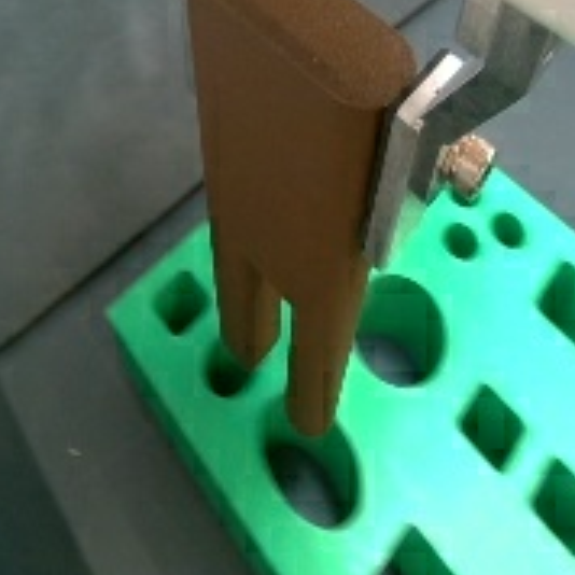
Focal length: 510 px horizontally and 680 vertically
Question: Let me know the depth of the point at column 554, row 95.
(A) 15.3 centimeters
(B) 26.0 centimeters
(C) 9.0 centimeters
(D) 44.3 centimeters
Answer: D

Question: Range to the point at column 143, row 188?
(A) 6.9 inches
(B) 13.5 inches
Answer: B

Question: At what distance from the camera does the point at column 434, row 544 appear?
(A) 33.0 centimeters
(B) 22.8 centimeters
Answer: B

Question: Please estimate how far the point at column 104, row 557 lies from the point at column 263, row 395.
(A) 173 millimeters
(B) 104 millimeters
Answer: B

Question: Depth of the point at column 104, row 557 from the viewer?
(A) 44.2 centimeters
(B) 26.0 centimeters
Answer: B

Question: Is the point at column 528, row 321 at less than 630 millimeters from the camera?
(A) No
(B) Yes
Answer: B

